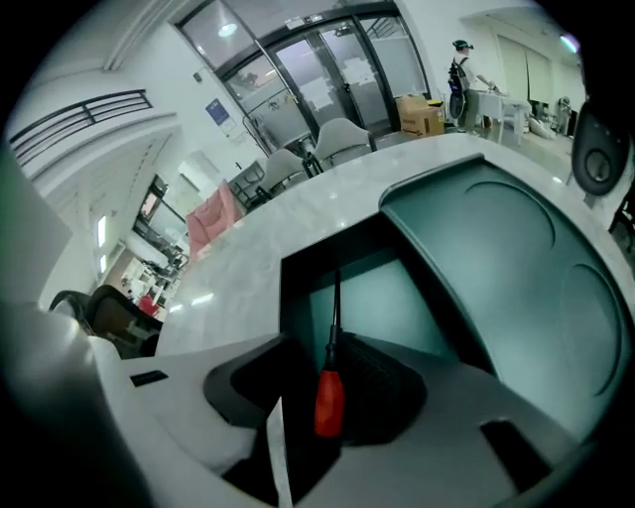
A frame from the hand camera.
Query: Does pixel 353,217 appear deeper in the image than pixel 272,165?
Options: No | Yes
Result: No
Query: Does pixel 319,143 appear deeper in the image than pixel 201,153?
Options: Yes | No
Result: No
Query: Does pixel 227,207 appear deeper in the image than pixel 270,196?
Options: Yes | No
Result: No
